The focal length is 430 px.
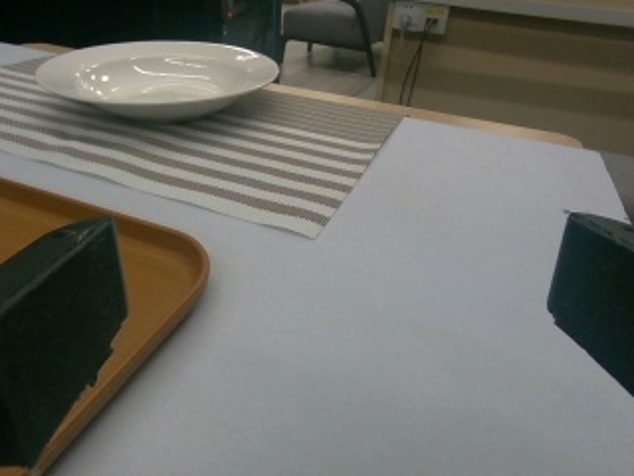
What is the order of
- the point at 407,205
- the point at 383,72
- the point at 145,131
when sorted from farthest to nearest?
the point at 383,72 > the point at 145,131 > the point at 407,205

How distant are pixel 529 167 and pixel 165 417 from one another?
0.32 meters

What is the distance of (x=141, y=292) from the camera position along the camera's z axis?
0.634 feet

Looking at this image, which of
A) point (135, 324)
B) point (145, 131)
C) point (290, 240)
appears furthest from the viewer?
point (145, 131)

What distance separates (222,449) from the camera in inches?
5.48

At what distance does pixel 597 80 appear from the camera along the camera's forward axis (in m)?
1.38

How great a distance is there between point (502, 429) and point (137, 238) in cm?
18.6

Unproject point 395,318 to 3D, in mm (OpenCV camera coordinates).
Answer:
(35, 36, 195)

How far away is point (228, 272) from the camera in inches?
8.39

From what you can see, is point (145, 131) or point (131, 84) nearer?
point (145, 131)

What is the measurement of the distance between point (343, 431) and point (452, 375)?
2.01 inches

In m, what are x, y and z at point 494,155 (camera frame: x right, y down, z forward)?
(0.146, -0.068, 0.357)

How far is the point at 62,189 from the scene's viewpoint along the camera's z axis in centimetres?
26.9

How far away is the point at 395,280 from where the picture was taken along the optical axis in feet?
0.71

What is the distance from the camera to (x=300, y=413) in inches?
5.99

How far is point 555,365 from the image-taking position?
0.18 m

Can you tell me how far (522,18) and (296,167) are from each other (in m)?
1.36

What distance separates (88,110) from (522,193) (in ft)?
1.21

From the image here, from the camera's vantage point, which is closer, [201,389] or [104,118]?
[201,389]

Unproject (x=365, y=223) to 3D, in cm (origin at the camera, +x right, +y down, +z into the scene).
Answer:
(2.9, -0.9, 25.9)

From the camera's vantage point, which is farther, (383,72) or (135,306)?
(383,72)

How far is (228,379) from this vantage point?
16.2 centimetres

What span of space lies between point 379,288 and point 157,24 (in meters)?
1.14
